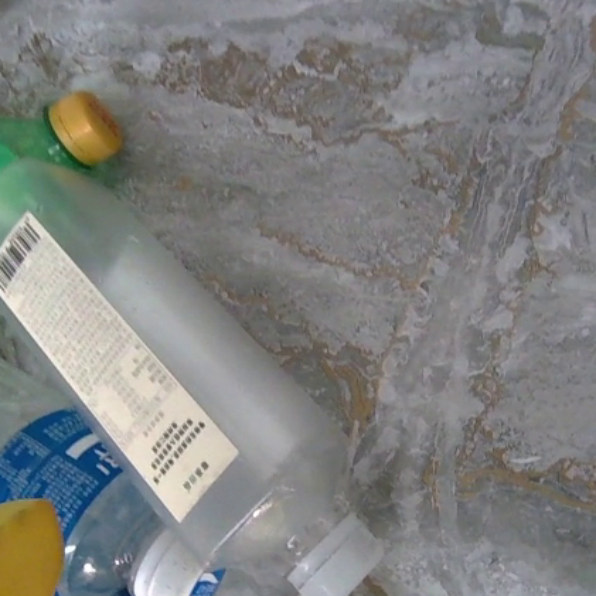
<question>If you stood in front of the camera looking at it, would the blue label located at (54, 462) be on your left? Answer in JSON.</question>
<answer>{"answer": "no"}</answer>
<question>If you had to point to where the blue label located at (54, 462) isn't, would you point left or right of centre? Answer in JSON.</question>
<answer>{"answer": "right"}</answer>
